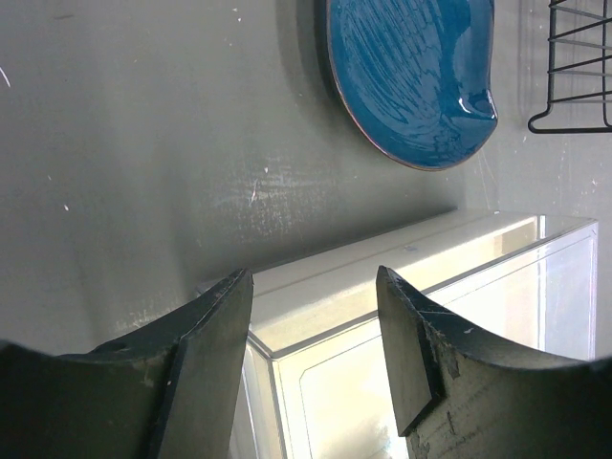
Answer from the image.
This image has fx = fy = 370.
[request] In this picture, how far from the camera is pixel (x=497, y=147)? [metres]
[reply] about 0.339 metres
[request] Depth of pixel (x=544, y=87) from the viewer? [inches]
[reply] about 14.5 inches
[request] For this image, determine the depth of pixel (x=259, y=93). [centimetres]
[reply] about 21.6 centimetres
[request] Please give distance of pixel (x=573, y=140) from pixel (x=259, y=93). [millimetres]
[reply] about 374 millimetres
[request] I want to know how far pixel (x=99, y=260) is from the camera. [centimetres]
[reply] about 18.4 centimetres
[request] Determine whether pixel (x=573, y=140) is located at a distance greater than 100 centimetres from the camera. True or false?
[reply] false
